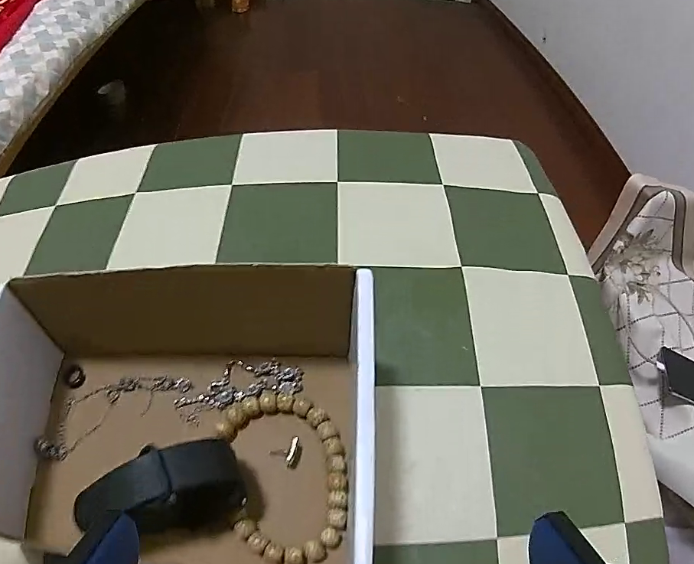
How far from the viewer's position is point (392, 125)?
1.18 metres

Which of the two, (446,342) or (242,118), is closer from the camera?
(446,342)

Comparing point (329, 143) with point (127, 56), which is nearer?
point (329, 143)

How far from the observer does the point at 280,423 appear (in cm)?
22.3

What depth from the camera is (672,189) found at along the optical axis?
22.95 inches

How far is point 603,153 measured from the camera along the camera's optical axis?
1.11 meters

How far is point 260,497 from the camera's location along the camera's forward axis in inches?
7.88

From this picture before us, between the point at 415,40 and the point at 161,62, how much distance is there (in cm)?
89.9

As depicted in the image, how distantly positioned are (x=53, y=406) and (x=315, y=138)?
0.27 metres

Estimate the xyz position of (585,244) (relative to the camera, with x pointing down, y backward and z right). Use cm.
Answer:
(-10.4, -95.9, 52.7)

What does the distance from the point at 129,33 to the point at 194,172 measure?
1.91m

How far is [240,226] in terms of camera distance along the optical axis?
309 mm

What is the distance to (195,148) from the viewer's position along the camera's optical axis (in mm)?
366

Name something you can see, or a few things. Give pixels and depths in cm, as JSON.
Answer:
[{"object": "box", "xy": [365, 427], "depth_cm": 15.1}]

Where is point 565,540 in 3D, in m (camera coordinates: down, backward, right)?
(0.051, -0.079, 0.046)

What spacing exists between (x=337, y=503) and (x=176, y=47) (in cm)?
180.6

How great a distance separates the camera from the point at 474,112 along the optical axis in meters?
1.25

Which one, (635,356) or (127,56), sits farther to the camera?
(127,56)
